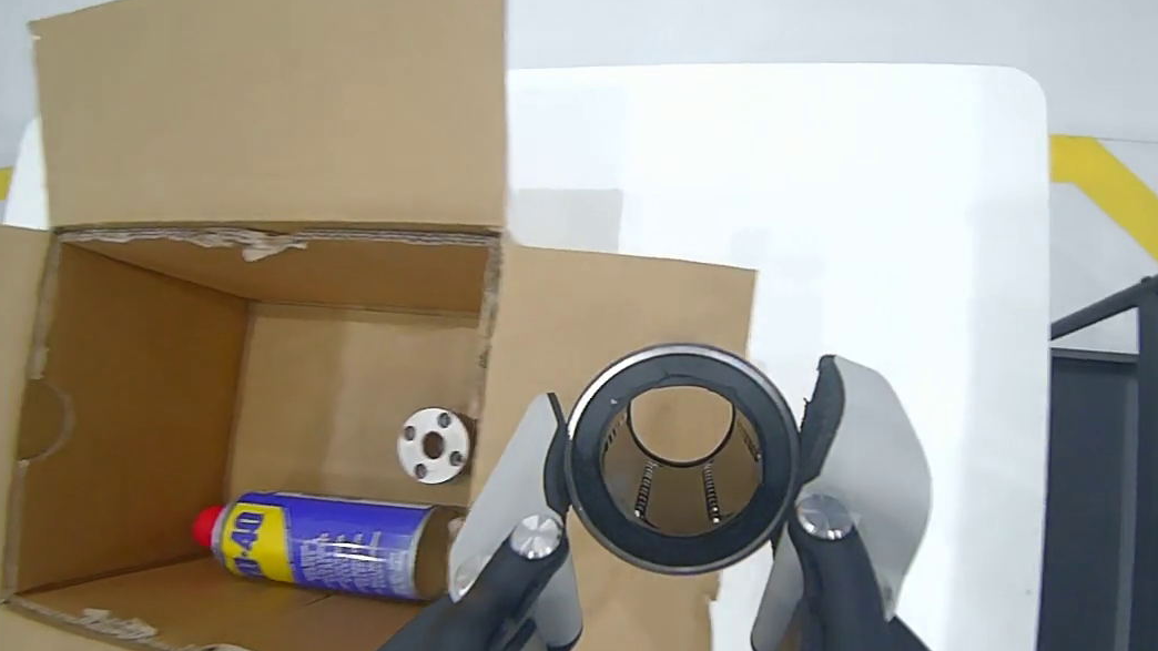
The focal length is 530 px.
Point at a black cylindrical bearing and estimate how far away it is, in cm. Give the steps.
Position in the image: (676, 517)
Edges: (682, 345), (682, 573)
Size in pixels = 573 - 345 = 228 px
Physical size ≈ 5.1 cm
Distance = focal length · physical size / size in pixels = 530 · 5.1 / 228 = 11.9 cm
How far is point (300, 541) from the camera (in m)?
0.354
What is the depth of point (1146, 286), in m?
0.561
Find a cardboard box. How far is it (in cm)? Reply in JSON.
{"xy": [203, 252], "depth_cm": 31.6}
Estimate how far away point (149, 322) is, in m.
0.362
